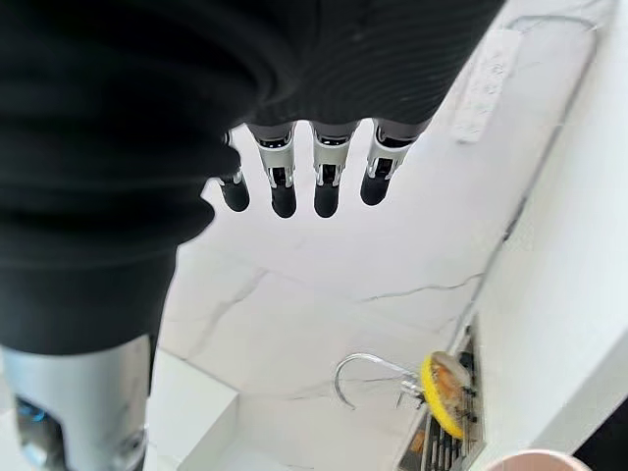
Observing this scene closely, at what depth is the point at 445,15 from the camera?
4.9cm

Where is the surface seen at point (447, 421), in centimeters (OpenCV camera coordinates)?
(29.2, 33.2, 60.3)

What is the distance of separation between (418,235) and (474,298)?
9.09 inches

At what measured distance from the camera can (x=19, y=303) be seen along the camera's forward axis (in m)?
0.050

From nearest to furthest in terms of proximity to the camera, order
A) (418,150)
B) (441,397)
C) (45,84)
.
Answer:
(45,84) → (441,397) → (418,150)

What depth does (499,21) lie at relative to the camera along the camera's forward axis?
626mm

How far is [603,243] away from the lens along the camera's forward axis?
1.148 ft

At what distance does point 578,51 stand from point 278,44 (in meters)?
0.854

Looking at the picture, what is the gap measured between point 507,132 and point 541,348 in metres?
0.502

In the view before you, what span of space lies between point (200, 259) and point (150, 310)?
1263mm

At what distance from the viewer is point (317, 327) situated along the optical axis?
1.149 m

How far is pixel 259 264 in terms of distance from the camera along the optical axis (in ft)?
3.764

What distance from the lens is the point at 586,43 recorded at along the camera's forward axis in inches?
22.90

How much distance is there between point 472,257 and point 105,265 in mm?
906

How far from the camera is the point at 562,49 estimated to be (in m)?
0.601

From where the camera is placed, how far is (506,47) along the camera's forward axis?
0.628 meters

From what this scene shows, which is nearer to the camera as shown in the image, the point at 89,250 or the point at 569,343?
the point at 89,250

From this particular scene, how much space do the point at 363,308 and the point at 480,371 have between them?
0.425m

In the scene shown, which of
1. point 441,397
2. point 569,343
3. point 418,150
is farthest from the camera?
point 418,150

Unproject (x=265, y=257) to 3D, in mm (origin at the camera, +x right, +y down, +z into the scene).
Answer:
(-120, 23, 1120)

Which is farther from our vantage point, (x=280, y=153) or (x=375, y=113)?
(x=280, y=153)

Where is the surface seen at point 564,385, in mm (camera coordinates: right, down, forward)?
(287, 144, 330)
